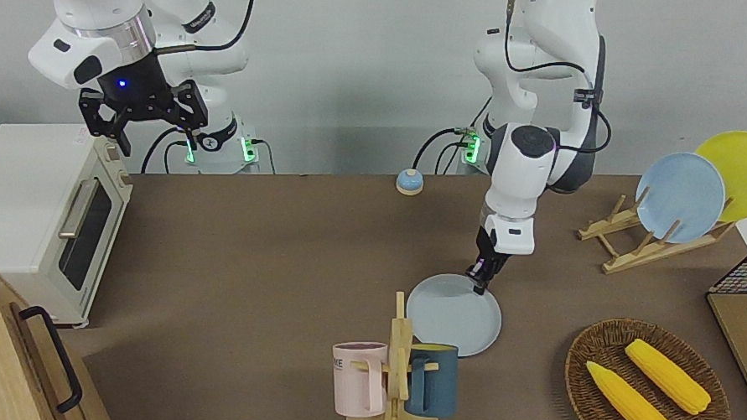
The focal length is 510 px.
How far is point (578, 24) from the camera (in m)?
0.813
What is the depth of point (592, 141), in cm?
87.0
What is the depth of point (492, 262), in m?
0.974
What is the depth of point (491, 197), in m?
0.879
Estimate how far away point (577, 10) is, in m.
0.805
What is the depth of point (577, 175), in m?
0.879
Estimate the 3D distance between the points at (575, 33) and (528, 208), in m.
0.283
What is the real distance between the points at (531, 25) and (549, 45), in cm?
4.4
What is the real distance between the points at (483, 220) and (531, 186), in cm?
11.6
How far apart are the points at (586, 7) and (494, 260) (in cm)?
44.2
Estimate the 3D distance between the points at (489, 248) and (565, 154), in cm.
20.5
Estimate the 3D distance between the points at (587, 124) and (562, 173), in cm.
8.9
